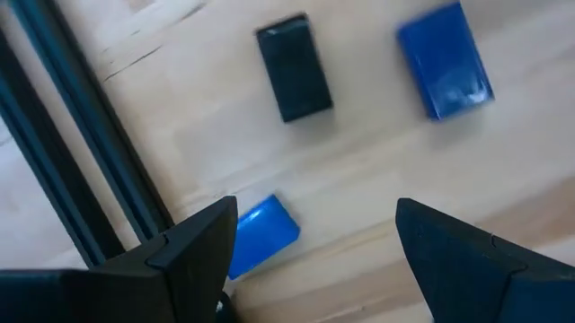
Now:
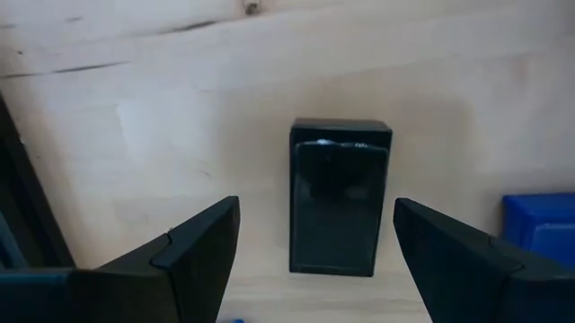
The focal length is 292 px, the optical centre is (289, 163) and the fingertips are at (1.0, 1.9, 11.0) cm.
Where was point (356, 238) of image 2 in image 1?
[311, 82]
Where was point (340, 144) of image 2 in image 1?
[281, 28]
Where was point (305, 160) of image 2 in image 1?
[267, 45]
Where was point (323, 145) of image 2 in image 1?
[273, 33]
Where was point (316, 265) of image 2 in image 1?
[296, 109]
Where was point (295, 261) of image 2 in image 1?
[283, 111]
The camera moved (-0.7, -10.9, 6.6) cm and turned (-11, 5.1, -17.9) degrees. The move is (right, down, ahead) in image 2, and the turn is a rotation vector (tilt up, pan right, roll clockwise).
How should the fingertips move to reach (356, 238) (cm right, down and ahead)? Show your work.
In image 1: (311, 82)
Lens distortion: small
With the camera's turn undone = (311, 82) rotated by (11, -5.1, 17.9) degrees = (320, 27)
Disparity in y = 27 - 238 = -211 px
Pixels from centre = 27 - 163 = -136 px
Depth = (focal length · move down - pixels from centre · move ahead) / disparity = (292 · (-10.9) - (-136) · 6.6) / (-211) = (-3182.8 - (-897.6)) / (-211) = -2285.2 / (-211) = 10.8 cm
Right of the camera = (x - centre x) · depth / focal length = (356 - 289) · 10.8 / 292 = 2.5 cm
Down from the camera = (y - centre y) · depth / focal length = (238 - 163) · 10.8 / 292 = 2.8 cm
Offset = (right, down, depth) - fingertips = (2.5, 2.8, 10.8) - (1.0, 1.9, 11.0) = (1.5, 0.9, -0.2) cm
Between the fingers? yes
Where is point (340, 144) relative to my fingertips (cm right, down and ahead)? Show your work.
In image 1: (281, 28)
Lens distortion: small
With the camera's turn undone = (281, 28) rotated by (11, -5.1, 17.9) degrees = (309, -46)
Disparity in y = -46 - 144 = -190 px
Pixels from centre = -46 - 163 = -209 px
Depth = (focal length · move down - pixels from centre · move ahead) / disparity = (292 · (-10.9) - (-209) · 6.6) / (-190) = (-3182.8 - (-1379.4)) / (-190) = -1803.4 / (-190) = 9.5 cm
Right of the camera = (x - centre x) · depth / focal length = (340 - 289) · 9.5 / 292 = 1.7 cm
Down from the camera = (y - centre y) · depth / focal length = (144 - 163) · 9.5 / 292 = -0.6 cm
Offset = (right, down, depth) - fingertips = (1.7, -0.6, 9.5) - (1.0, 1.9, 11.0) = (0.7, -2.5, -1.5) cm
Between the fingers? no
